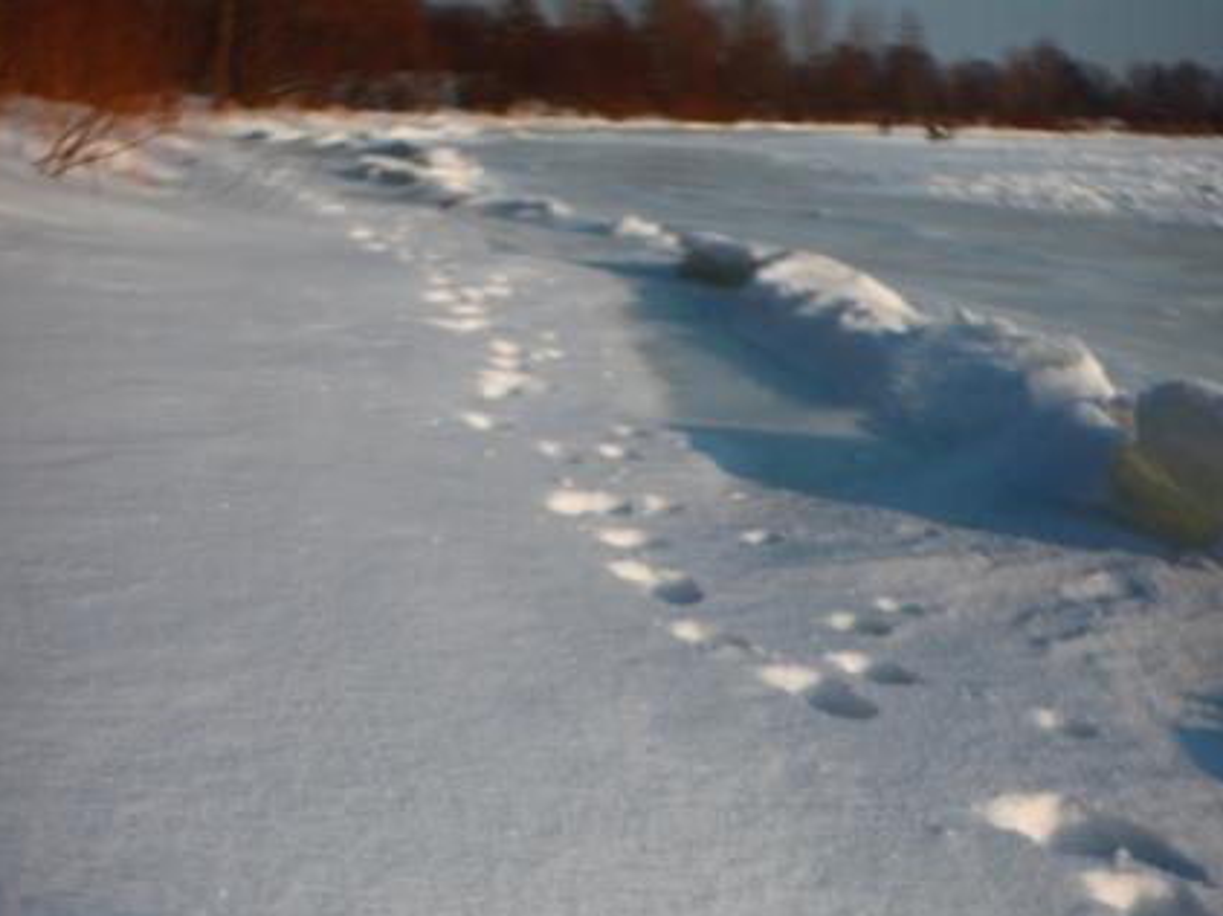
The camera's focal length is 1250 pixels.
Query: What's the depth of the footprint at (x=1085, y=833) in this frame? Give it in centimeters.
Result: Approximately 91.6 cm
